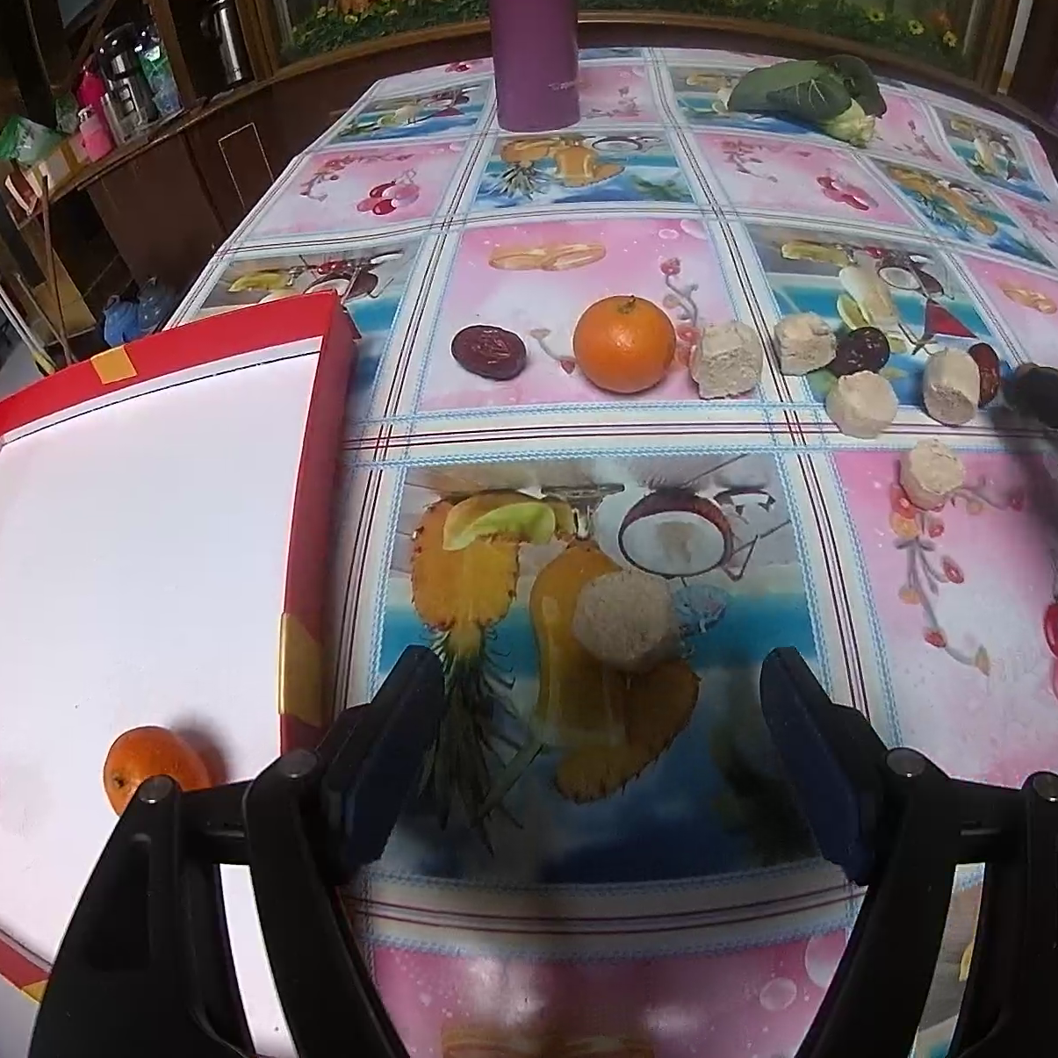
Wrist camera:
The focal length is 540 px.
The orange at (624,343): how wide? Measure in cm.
3.6 centimetres
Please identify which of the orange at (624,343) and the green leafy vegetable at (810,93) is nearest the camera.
the orange
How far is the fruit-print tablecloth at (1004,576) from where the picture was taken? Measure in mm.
151 millimetres
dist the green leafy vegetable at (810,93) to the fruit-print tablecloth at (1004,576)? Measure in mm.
408 millimetres
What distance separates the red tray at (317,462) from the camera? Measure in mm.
147 millimetres
